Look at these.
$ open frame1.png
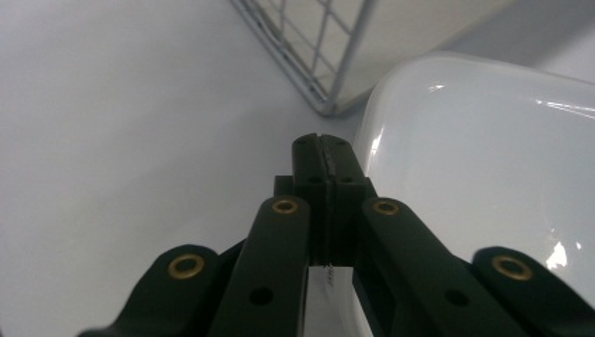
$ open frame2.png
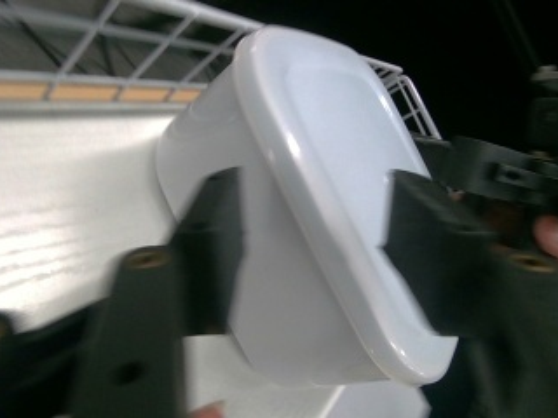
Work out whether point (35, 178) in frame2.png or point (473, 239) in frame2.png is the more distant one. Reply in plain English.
Between point (35, 178) in frame2.png and point (473, 239) in frame2.png, the greater distance from the camera belongs to point (35, 178) in frame2.png.

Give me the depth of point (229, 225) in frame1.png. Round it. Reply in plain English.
Seen from the camera, point (229, 225) in frame1.png lies at a depth of 14 cm.

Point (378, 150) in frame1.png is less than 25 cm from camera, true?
Yes.

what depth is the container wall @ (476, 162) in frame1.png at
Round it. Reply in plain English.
The distance from the camera to the container wall @ (476, 162) in frame1.png is 17 cm.

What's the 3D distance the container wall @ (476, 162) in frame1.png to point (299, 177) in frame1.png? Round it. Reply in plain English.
The vector from the container wall @ (476, 162) in frame1.png to point (299, 177) in frame1.png has a length of 12 cm.

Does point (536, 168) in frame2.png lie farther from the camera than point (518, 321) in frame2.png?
Yes.

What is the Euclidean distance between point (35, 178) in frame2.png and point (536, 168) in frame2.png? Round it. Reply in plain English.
The distance separating point (35, 178) in frame2.png and point (536, 168) in frame2.png is roughly 32 cm.

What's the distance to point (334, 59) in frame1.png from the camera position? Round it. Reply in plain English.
Point (334, 59) in frame1.png lies at roughly 17 cm from the camera.

